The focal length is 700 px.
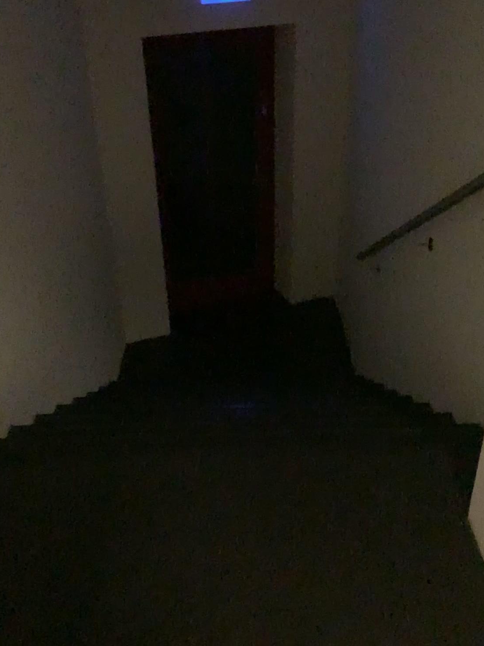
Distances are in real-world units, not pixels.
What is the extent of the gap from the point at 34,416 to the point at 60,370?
1.59 feet

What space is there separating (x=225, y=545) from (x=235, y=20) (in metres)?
3.62

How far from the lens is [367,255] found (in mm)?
4099

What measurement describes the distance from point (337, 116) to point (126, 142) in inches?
58.8

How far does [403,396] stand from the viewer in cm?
315

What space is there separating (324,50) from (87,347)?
2.51 meters

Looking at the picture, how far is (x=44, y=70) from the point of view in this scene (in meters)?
3.21

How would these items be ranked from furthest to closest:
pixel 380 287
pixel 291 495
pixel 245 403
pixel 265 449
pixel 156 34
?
pixel 156 34
pixel 380 287
pixel 245 403
pixel 265 449
pixel 291 495

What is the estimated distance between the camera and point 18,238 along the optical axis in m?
2.73

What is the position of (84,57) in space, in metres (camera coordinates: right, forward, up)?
(-0.93, 4.11, 1.56)

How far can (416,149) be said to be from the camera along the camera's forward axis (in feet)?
9.69

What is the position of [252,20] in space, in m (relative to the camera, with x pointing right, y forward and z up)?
(0.06, 4.44, 1.92)

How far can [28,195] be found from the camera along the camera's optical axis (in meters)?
2.88

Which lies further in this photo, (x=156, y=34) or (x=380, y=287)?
(x=156, y=34)

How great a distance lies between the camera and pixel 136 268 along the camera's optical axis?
16.4ft

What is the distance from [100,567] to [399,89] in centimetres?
248

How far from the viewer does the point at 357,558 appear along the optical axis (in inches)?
64.5

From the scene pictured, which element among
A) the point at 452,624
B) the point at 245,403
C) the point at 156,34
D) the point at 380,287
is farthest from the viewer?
the point at 156,34

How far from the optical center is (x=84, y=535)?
1.72 meters

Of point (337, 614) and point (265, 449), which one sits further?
point (265, 449)

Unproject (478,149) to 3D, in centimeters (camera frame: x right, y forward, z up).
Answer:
(73, 215, 54)

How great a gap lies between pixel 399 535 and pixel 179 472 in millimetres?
615
